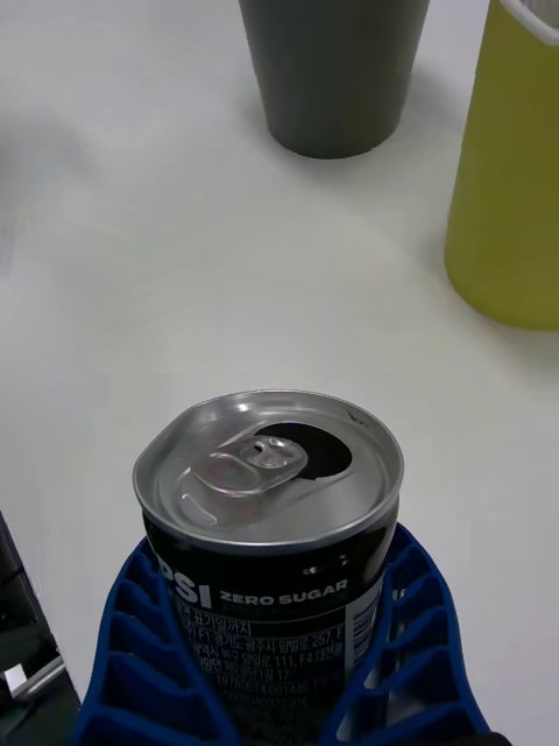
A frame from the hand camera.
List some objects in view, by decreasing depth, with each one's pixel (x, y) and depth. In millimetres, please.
1. gray cup: [333, 76]; 414 mm
2. yellow-green cup: [502, 245]; 326 mm

